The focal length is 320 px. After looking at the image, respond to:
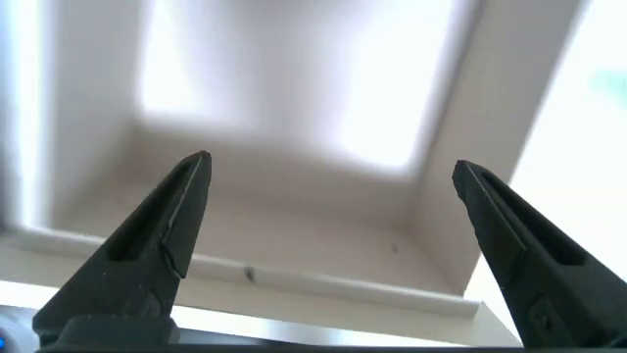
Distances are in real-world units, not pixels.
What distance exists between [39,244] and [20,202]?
3.0cm

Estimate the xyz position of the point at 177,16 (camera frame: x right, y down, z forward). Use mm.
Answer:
(-131, -154, 306)

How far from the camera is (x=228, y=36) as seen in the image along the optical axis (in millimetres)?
319

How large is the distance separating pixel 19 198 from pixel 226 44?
21.4cm

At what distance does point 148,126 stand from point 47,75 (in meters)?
0.140

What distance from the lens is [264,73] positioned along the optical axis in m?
0.334

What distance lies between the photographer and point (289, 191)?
37.3 centimetres

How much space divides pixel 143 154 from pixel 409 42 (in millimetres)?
309

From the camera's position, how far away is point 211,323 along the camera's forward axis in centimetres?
19.5

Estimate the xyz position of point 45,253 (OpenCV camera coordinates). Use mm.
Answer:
(-172, 49, 204)

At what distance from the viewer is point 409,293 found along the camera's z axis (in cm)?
24.2

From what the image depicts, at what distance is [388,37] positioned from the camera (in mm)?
339

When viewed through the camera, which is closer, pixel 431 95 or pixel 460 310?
pixel 460 310

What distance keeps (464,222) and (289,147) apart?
0.192 metres

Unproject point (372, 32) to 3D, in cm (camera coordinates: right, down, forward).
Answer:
(6.2, -15.0, 33.5)

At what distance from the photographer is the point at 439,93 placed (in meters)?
0.353

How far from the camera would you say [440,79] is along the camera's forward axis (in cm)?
35.2

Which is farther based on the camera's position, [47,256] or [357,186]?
[357,186]

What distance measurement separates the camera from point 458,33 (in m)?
0.336

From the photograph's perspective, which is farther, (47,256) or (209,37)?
(209,37)
